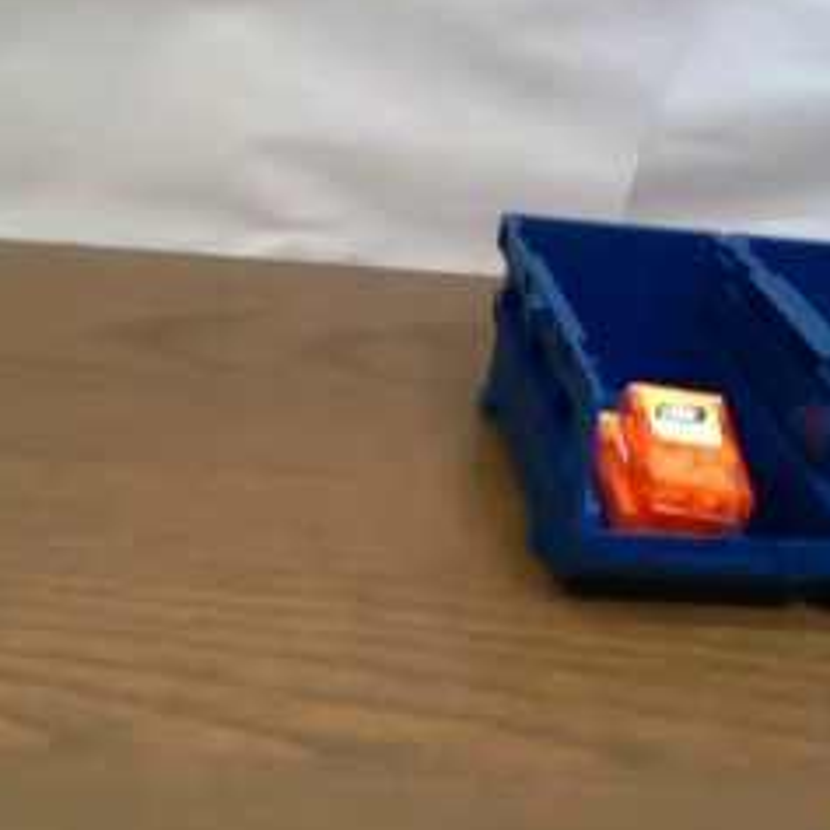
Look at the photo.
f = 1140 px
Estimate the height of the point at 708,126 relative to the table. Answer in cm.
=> 9.5 cm
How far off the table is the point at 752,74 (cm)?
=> 12.3 cm
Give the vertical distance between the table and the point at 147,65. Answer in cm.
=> 10.1 cm
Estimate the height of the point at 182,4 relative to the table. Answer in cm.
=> 13.2 cm
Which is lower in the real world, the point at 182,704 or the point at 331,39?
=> The point at 182,704
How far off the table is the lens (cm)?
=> 24.9 cm
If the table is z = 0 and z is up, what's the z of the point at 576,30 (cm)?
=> 13.6 cm
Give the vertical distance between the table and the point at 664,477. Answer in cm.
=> 4.2 cm
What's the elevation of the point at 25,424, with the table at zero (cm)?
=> 0.0 cm
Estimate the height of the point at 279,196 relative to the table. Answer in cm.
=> 3.8 cm
